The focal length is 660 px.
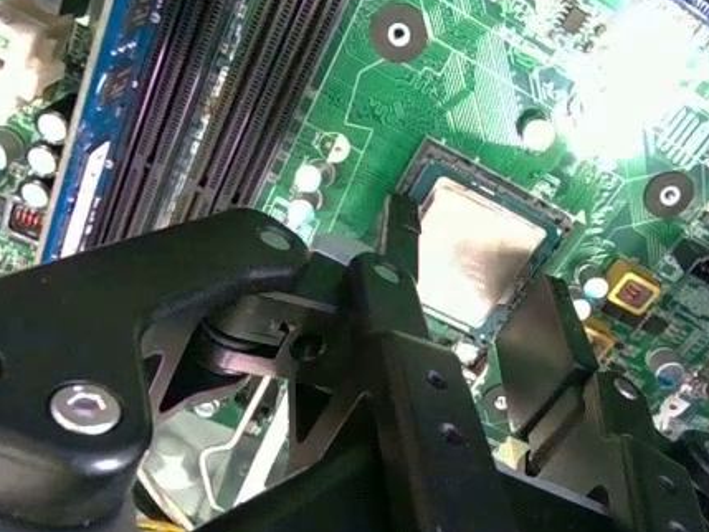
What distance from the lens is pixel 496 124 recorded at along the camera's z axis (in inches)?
5.96

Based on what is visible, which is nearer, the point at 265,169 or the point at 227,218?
the point at 227,218

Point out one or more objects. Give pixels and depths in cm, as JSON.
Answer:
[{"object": "cpu", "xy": [476, 253], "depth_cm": 16.2}]

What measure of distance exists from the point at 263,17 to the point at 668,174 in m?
0.099

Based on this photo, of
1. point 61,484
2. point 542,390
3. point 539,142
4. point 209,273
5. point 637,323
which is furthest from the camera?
point 637,323

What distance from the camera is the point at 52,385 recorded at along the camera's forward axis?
68mm

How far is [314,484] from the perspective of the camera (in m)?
0.073

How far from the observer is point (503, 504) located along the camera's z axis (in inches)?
2.83

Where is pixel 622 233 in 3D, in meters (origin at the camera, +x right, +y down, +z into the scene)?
(0.068, -0.008, 0.161)

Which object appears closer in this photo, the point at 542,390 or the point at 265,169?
the point at 542,390

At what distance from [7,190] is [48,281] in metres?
0.100

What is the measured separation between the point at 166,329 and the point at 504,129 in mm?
96

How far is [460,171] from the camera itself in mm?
155

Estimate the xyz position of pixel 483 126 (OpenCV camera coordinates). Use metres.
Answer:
(0.030, -0.032, 0.152)

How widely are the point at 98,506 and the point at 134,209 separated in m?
0.108

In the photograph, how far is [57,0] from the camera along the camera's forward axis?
0.126 m

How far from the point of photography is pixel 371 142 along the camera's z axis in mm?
156

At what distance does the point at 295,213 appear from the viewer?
161mm
